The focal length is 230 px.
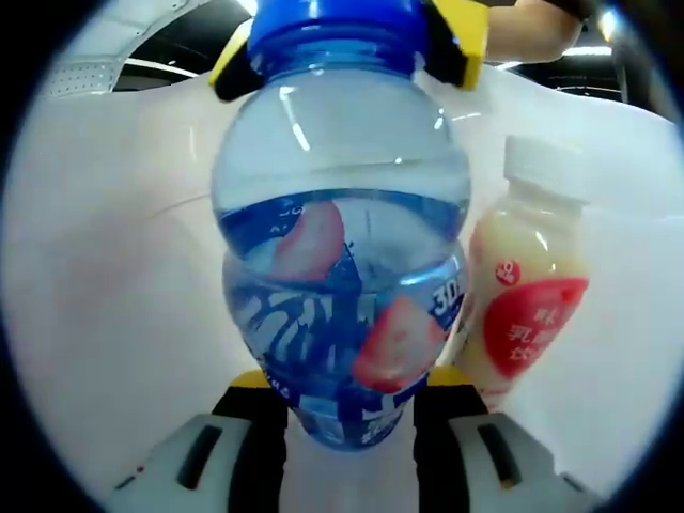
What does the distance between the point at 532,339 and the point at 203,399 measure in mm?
176

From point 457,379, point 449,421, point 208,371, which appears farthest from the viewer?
point 208,371

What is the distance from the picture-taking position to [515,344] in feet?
0.23

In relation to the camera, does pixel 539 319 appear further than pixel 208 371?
No

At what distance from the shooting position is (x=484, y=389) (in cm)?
9.0

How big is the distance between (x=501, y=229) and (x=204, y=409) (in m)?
0.18

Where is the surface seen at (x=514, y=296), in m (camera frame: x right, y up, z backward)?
(0.059, -0.013, -0.064)

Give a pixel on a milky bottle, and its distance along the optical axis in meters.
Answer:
[529, 294], 0.059 meters

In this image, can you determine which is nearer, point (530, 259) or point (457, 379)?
point (530, 259)

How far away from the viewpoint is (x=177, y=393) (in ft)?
0.27

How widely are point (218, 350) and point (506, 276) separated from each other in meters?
0.16

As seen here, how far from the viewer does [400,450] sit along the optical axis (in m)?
0.10

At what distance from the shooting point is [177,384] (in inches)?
3.34

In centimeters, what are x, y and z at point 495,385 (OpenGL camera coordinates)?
(7.5, -6.5, -8.5)

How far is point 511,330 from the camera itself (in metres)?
0.07

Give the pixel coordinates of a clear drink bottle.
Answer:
(342, 267)

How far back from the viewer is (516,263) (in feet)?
0.20

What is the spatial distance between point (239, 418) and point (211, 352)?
0.08 m

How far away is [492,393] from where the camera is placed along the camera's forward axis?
0.290 feet
